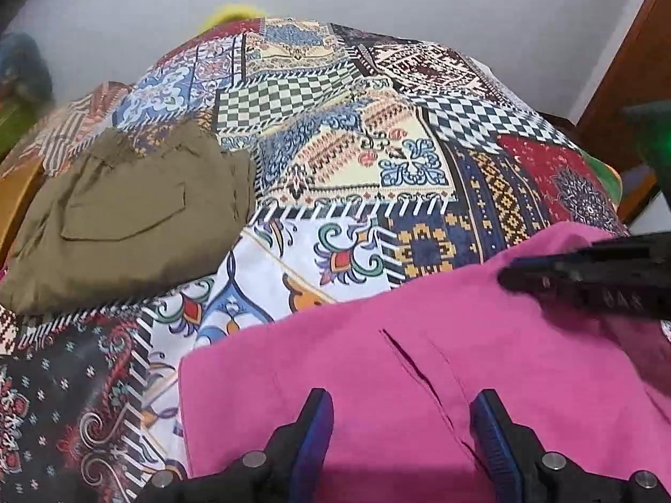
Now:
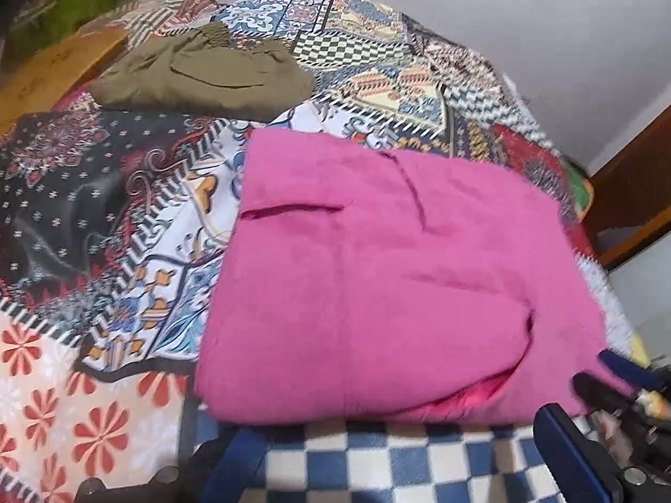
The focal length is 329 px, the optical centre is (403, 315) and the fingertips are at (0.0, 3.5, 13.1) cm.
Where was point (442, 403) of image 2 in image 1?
out of view
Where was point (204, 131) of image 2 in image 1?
[129, 350]
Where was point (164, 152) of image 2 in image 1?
[97, 413]
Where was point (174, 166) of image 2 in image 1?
[119, 422]
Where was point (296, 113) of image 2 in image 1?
[237, 262]
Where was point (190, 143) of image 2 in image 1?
[120, 380]
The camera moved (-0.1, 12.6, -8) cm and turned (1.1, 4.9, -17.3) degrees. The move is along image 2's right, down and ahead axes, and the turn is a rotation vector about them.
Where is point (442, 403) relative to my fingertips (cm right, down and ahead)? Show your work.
Same point in image 1: out of view, so can't triangulate
Depth ≈ 11.8 cm
Right of the camera ≈ 1.5 cm
Down from the camera ≈ 3.3 cm
From the fingertips = (right, down, depth) − fingertips = (1.5, 3.3, 11.8) − (0.0, 3.5, 13.1) = (1.5, -0.2, -1.3) cm
Is that point where the fingertips would close? yes
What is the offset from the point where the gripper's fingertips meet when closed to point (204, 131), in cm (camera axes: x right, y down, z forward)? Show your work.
Same point in image 1: (129, 350)
Lens distortion: too large to triangulate
Depth ≈ 20.4 cm
Right of the camera ≈ -16.6 cm
Down from the camera ≈ -15.3 cm
From the fingertips = (right, down, depth) − fingertips = (-16.6, -15.3, 20.4) − (0.0, 3.5, 13.1) = (-16.6, -18.8, 7.3) cm
Is that point where the fingertips would close? no
